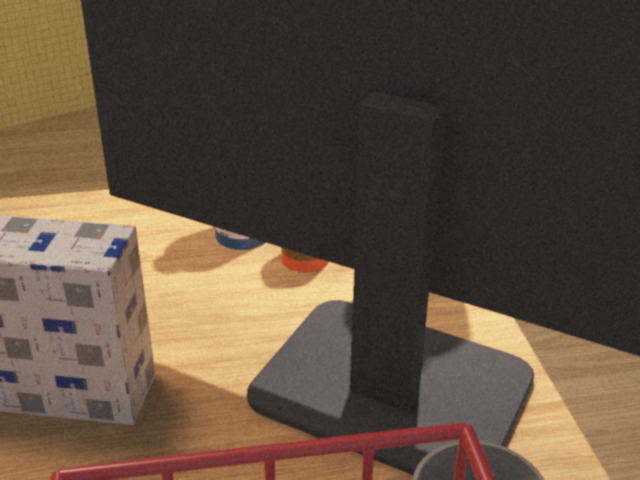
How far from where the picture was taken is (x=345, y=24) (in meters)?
0.599

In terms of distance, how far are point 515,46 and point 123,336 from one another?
367 millimetres

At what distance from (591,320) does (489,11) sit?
0.776 feet

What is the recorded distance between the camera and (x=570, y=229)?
0.595 m

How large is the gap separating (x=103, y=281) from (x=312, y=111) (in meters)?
0.202

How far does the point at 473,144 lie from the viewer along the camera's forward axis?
0.598 m

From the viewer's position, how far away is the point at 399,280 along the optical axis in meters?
0.655

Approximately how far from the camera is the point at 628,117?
0.537m

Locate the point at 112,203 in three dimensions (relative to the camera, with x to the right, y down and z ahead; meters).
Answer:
(-0.248, -0.044, 1.021)

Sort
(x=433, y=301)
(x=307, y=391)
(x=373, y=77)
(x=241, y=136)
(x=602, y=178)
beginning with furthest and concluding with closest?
(x=433, y=301)
(x=307, y=391)
(x=241, y=136)
(x=373, y=77)
(x=602, y=178)

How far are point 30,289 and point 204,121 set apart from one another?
192 millimetres

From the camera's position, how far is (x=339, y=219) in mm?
688

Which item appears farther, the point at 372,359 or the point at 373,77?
the point at 372,359

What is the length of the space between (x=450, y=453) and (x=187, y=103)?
34.6 centimetres

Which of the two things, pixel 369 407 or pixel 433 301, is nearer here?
pixel 369 407

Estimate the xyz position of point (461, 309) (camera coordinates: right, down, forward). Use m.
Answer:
(0.141, 0.069, 0.856)

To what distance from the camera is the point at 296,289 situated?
881 millimetres

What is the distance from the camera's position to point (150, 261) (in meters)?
0.922

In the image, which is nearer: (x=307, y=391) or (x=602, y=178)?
(x=602, y=178)

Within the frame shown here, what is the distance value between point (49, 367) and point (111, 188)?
185mm

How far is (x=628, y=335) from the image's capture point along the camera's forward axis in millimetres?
615

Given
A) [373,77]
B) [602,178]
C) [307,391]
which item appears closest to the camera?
[602,178]

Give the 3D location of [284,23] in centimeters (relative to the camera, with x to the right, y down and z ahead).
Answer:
(-2.6, -15.7, 62.2)
